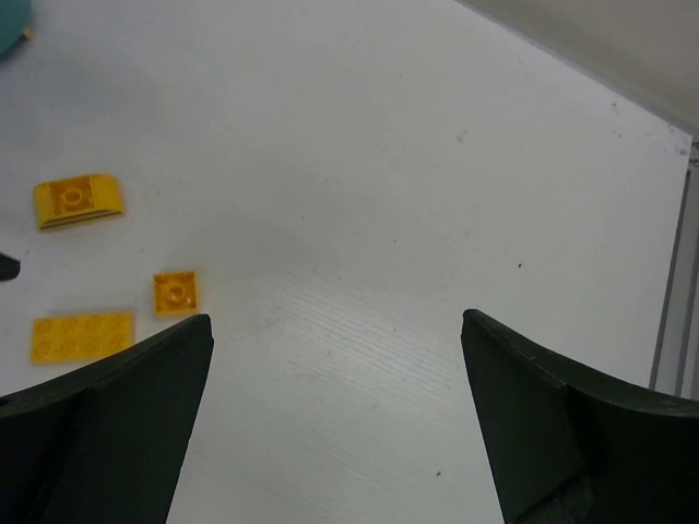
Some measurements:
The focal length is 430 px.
What is the true 3D distance from the spot at x=160, y=30 to the spot at x=45, y=104? Measure in mm. A rough figure will do. Answer in JSON. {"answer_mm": 129}
Range to the spot at x=160, y=30? Measure in mm. A rough figure will do. Answer in JSON. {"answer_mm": 418}
how about the spot at x=70, y=425, is it farther than 200 mm from the camera
Answer in JSON. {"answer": false}
Quick one: the spot at x=421, y=165 nearer the lens than the spot at x=365, y=479? Answer in JSON. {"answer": false}
Range to the spot at x=45, y=104? Measure in mm. A rough figure will do. Answer in JSON. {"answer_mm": 372}
What is the distance between the camera and the spot at x=232, y=145? Measure in mm. A rough figure will do. Answer in JSON. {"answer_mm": 397}
